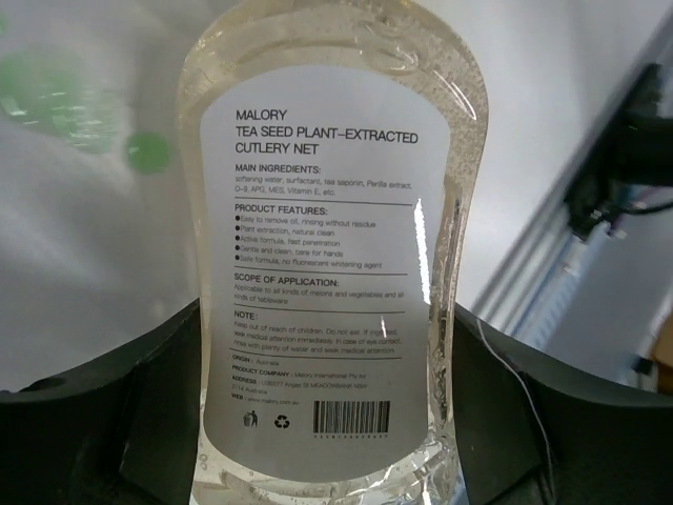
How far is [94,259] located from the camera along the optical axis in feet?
0.440

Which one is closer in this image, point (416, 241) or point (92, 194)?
point (416, 241)

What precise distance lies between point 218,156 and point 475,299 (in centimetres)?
24.2

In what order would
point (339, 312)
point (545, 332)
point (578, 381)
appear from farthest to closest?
point (545, 332)
point (339, 312)
point (578, 381)

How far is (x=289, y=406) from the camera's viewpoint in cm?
10.4

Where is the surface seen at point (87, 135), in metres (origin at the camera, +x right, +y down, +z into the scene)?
(-0.077, -0.037, 0.125)

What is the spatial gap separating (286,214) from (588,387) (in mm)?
73

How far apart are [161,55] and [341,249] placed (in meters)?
0.093

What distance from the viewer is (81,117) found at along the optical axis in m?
0.123

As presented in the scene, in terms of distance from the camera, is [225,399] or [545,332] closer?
[225,399]

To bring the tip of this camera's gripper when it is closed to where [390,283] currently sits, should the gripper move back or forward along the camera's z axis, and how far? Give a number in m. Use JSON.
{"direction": "back", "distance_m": 0.044}

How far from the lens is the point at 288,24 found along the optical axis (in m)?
0.100

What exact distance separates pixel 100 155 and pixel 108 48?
0.105 feet

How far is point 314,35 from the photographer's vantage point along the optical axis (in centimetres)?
9.9

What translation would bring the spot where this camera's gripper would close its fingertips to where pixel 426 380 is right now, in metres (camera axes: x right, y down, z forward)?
(0.026, 0.014, -0.039)

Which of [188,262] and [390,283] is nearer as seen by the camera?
[390,283]

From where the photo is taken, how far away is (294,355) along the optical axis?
104 mm

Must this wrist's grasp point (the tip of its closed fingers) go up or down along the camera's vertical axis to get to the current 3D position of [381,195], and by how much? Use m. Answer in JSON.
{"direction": "up", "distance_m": 0.035}

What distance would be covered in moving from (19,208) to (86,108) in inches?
1.40

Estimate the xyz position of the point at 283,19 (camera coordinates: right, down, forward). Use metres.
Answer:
(-0.013, -0.058, 0.100)

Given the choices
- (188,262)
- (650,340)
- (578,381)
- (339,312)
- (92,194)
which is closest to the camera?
(578,381)

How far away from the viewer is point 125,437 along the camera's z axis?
0.075 metres

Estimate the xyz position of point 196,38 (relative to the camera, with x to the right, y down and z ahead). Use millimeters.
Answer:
(-49, -75, 139)

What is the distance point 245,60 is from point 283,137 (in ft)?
0.072

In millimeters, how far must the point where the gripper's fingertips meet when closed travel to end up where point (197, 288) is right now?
55

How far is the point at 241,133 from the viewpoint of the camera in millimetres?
103

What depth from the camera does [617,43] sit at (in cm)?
36.7
